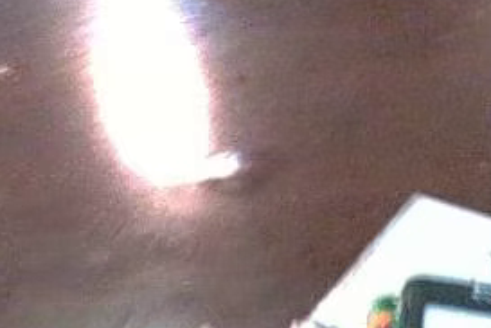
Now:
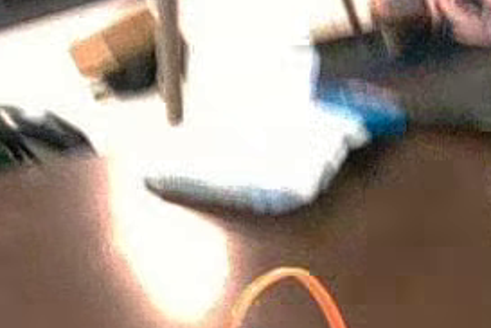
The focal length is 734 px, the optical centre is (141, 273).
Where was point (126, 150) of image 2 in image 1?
out of view
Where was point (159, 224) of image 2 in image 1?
out of view
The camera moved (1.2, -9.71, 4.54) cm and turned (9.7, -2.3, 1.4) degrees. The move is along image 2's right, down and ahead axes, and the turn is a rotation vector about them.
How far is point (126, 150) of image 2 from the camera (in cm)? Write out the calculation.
Same point in image 1: out of view, so can't triangulate
Estimated depth ≈ 64.5 cm
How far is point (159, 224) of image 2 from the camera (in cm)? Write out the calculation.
Same point in image 1: out of view, so can't triangulate
Estimated depth ≈ 52.4 cm
